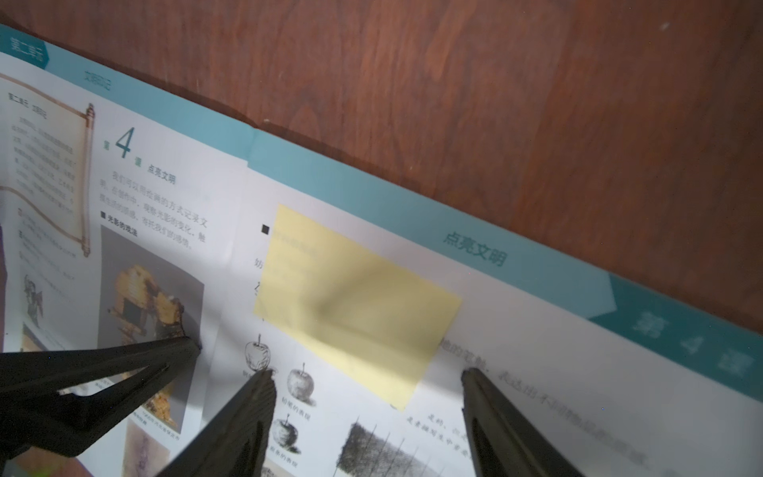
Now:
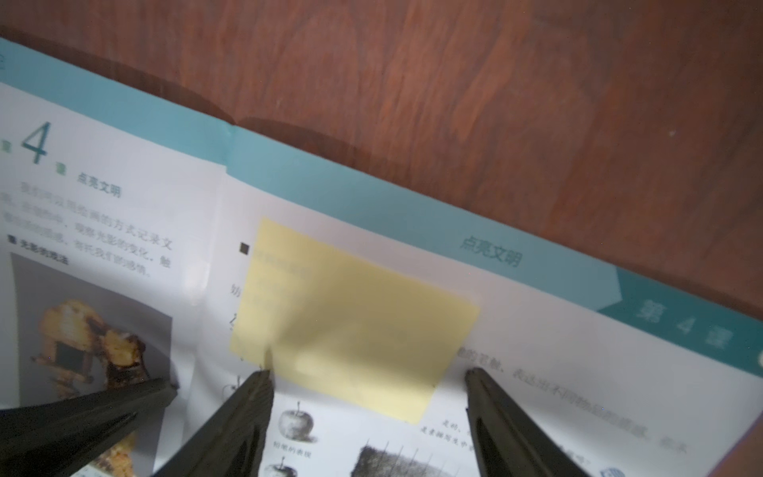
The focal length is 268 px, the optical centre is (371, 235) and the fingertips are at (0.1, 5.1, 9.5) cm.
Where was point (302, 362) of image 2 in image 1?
[309, 330]
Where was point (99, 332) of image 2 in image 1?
[153, 293]
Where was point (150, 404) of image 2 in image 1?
[178, 358]
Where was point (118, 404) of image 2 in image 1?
[154, 351]
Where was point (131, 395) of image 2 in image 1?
[164, 346]
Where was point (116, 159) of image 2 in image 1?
[175, 155]
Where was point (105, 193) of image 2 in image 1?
[165, 180]
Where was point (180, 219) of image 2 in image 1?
[216, 203]
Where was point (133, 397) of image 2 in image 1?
[165, 347]
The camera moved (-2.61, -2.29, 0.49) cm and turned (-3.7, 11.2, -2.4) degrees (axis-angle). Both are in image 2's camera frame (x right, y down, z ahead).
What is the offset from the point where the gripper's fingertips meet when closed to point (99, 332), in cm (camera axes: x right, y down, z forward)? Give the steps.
In image 1: (153, 293)
Lens distortion: small
Corrected for the turn = (153, 293) rotated by (3.7, -11.2, 2.4) degrees = (49, 273)
Parallax in y = 273 − 332 = -59 px
Pixels from centre = 273 − 235 = 38 px
Depth = (focal length × move down − pixels from centre × move ahead) / parallax = (268 × (-2.29) − 38 × 0.49) / (-59) = (-613.72 − 18.62) / (-59) = -632.34 / (-59) = 10.7 cm
Right of the camera ≈ -10.9 cm
Down from the camera ≈ 3.6 cm
Offset = (right, down, depth) − fingertips = (-10.9, 3.6, 10.7) − (0.1, 5.1, 9.5) = (-11.0, -1.5, 1.2) cm
Would the fingertips close on that exact spot? no
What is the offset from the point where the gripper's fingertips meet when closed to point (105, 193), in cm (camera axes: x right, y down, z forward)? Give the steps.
In image 1: (165, 180)
Lens distortion: small
Corrected for the turn = (165, 180) rotated by (3.7, -11.2, 2.4) degrees = (64, 137)
Parallax in y = 137 − 193 = -56 px
Pixels from centre = 137 − 235 = -98 px
Depth = (focal length × move down − pixels from centre × move ahead) / parallax = (268 × (-2.29) − (-98) × 0.49) / (-56) = (-613.72 − (-48.02)) / (-56) = -565.7 / (-56) = 10.1 cm
Right of the camera = (x − centre x) × depth / focal length = (105 − 371) × 10.1 / 268 = -10.0 cm
Down from the camera = (y − centre y) × depth / focal length = (193 − 235) × 10.1 / 268 = -1.6 cm
Offset = (right, down, depth) − fingertips = (-10.0, -1.6, 10.1) − (0.1, 5.1, 9.5) = (-10.1, -6.7, 0.6) cm
Would the fingertips close on that exact spot? no
